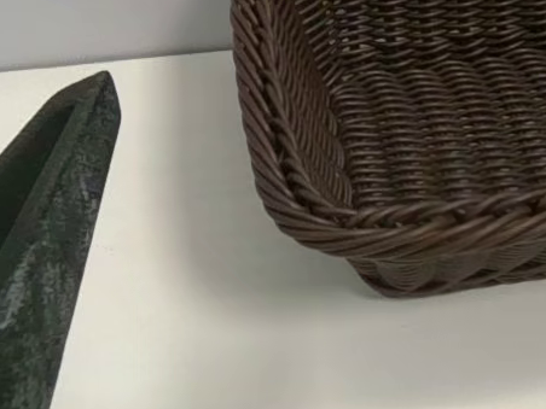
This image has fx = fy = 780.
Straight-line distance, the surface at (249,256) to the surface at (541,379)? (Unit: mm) 136 mm.
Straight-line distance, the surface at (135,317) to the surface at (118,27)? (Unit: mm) 173 mm.
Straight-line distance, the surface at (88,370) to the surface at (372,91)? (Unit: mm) 188 mm.
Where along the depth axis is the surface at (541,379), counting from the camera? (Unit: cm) 30.6 cm.
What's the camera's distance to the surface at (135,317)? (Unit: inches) 13.8 in.
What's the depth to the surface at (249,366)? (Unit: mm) 329 mm.
